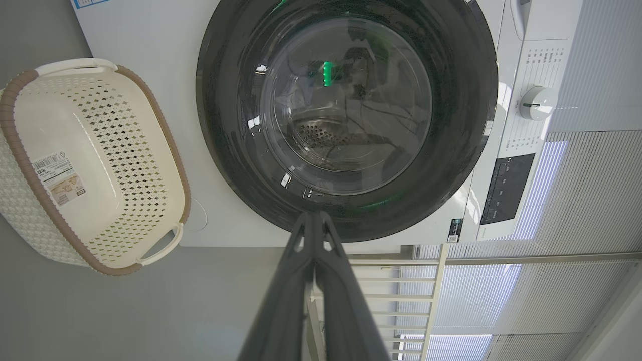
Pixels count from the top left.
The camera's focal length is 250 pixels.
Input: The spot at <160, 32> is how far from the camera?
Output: Approximately 37.1 cm.
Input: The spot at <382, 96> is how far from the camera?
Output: Approximately 40.2 cm.
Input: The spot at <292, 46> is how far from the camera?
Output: Approximately 37.8 cm.
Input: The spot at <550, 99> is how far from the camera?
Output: Approximately 33.7 cm.
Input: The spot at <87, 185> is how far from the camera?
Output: Approximately 40.0 cm.
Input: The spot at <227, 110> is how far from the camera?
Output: Approximately 38.4 cm.
